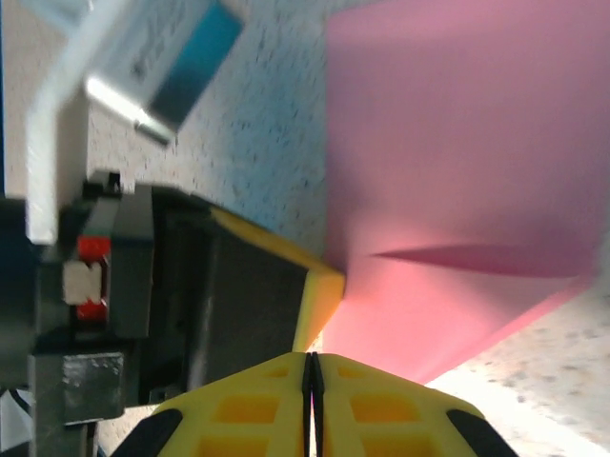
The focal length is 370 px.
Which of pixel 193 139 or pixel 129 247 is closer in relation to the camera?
pixel 129 247

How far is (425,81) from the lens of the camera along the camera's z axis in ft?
0.43

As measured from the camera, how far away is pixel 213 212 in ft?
0.42

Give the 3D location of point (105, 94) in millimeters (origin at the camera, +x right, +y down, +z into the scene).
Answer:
(-49, -34, 91)

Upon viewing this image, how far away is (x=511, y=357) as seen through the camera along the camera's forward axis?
121 millimetres

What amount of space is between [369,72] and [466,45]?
0.04 metres

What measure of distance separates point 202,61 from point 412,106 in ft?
0.25

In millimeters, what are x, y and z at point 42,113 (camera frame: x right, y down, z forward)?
(-63, -28, 88)

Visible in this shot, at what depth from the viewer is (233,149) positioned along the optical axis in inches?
7.83

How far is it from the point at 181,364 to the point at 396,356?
8.1cm

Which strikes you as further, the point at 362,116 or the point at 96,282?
the point at 362,116

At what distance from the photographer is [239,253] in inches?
4.34

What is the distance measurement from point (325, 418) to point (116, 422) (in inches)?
13.37

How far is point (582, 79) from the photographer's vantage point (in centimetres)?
10.4

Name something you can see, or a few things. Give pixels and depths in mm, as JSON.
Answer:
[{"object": "paper", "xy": [457, 171], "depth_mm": 127}]

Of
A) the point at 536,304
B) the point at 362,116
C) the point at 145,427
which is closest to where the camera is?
the point at 145,427

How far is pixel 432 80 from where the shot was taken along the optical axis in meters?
0.13

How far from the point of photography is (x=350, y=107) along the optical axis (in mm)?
152
